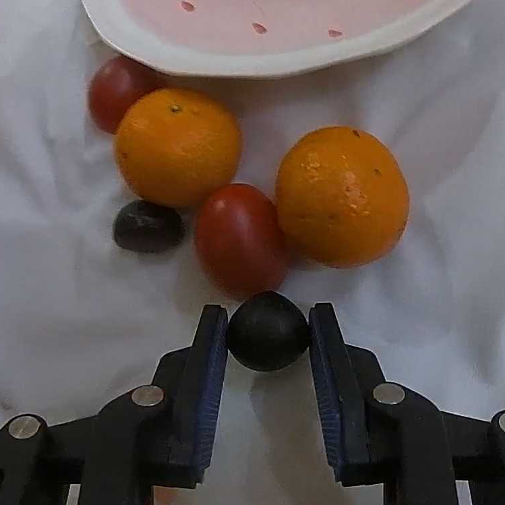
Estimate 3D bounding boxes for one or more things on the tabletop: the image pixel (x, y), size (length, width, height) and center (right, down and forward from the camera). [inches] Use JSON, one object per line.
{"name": "red tomato", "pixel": [240, 243], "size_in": [1.3, 1.1, 0.7], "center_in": [-0.1, -0.1, 5.3]}

